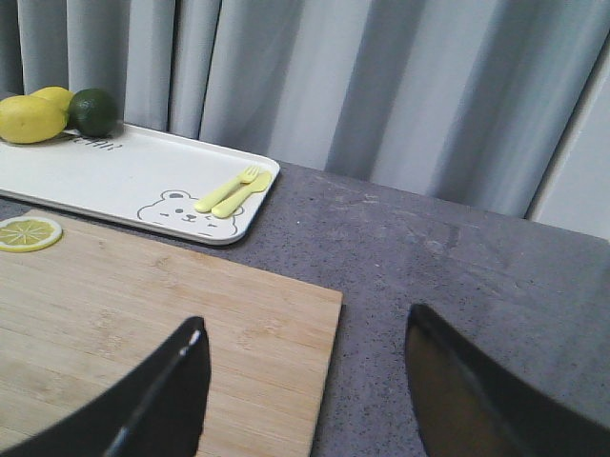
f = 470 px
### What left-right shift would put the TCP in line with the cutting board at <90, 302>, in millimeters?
173 mm to the left

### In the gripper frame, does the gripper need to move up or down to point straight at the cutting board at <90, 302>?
down

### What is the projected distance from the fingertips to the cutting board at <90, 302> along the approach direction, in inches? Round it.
9 in

